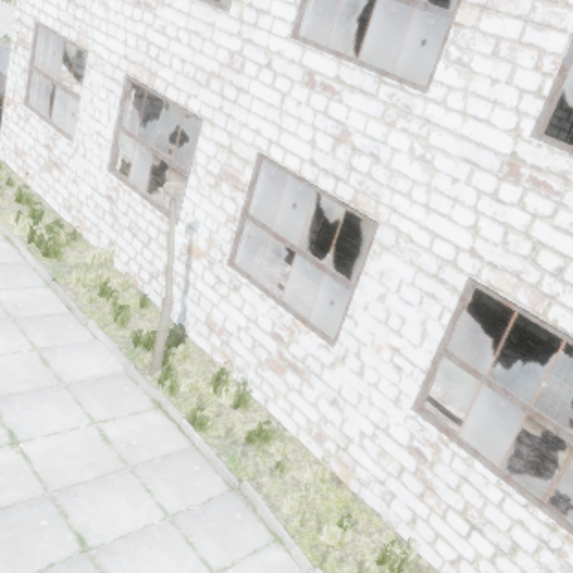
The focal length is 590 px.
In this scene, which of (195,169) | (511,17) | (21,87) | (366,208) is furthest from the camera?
(21,87)

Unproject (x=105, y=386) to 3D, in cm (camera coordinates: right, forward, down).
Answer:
(-269, 990, 157)

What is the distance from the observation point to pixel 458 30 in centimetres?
713

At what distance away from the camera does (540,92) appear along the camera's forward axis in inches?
251

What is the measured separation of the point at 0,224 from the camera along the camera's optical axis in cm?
1380

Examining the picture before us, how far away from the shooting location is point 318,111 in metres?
9.00

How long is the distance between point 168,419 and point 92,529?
2298 millimetres

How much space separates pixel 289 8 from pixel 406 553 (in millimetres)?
8184

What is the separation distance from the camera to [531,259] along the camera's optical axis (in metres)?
6.58

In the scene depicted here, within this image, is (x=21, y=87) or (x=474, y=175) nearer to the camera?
(x=474, y=175)

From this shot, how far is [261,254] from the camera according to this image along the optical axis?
15822mm

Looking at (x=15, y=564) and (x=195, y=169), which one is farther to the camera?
(x=195, y=169)

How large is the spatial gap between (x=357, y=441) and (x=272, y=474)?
4.37 feet

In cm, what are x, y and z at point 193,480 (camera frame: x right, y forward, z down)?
(-118, 848, 267)

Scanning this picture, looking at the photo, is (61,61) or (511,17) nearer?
(511,17)

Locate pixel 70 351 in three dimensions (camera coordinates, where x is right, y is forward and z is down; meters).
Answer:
(-3.37, 10.46, 1.07)

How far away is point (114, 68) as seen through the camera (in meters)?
13.2

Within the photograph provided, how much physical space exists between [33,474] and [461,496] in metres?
5.40

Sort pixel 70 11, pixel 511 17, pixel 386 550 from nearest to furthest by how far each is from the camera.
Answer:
pixel 511 17
pixel 386 550
pixel 70 11

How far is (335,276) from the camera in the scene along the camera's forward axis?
9.02 metres

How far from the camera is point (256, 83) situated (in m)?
10.0

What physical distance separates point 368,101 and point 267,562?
20.5 ft

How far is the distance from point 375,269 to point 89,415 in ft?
15.3
